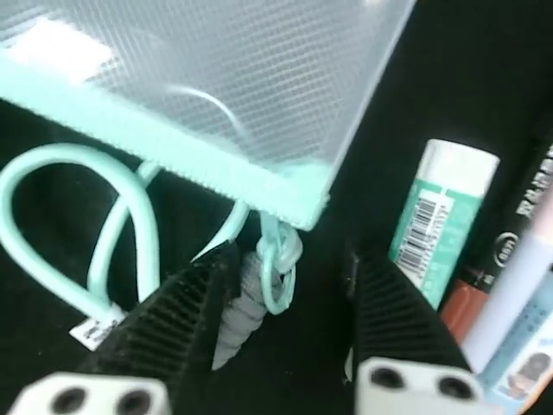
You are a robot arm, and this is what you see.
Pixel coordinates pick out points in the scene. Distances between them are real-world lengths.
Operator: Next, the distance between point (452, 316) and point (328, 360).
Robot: 0.045 m
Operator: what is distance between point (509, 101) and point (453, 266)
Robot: 0.057 m
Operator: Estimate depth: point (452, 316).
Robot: 0.130 m
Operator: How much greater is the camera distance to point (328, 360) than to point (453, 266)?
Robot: 0.020 m
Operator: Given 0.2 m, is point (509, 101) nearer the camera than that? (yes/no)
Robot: yes
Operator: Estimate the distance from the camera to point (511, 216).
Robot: 0.127 m
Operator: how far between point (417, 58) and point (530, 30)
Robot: 0.038 m
